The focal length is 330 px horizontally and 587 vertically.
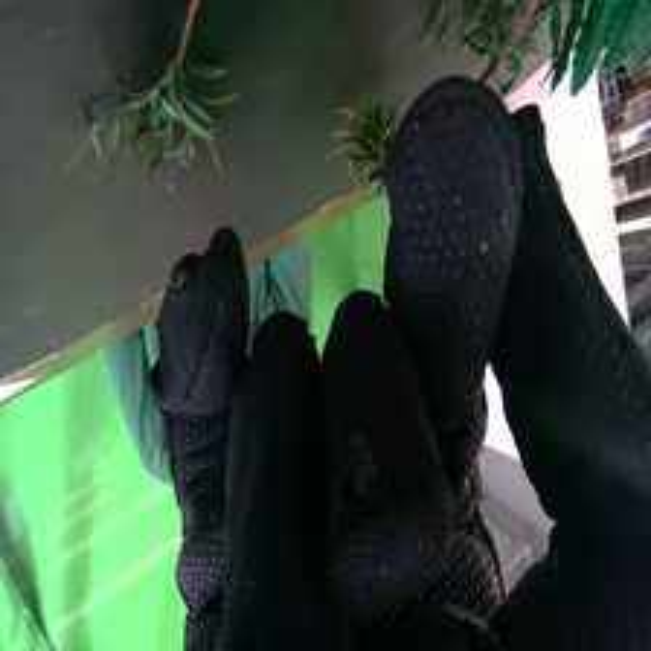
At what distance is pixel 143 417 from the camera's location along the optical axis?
691mm

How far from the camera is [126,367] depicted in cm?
68.1

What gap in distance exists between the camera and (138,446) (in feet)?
2.29

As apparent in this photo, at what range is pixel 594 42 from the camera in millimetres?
131
